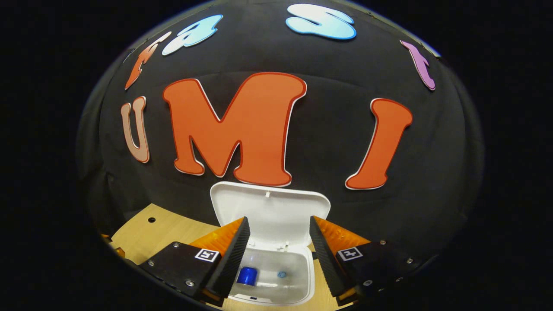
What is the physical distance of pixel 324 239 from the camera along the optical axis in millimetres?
92

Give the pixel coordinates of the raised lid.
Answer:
[270,207]

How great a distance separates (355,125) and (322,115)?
87 millimetres

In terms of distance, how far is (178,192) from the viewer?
0.446 m

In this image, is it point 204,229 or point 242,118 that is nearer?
point 242,118

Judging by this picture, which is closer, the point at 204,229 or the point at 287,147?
the point at 287,147

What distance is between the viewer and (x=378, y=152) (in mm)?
303

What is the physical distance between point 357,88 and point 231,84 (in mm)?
279

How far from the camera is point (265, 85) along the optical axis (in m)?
0.247

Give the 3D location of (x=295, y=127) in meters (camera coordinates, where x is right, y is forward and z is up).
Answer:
(0.038, 0.289, 0.077)

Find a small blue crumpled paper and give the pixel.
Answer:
[281, 274]

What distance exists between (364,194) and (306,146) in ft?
0.918

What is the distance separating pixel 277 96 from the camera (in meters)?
0.256

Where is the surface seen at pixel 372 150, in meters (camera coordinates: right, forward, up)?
(0.247, 0.303, 0.026)

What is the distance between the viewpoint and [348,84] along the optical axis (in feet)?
0.780

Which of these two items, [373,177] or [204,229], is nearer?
[373,177]

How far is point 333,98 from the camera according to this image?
25.6 centimetres

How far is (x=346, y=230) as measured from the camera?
0.331 ft

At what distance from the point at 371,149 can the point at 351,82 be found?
0.632 ft

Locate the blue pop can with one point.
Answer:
(247, 275)
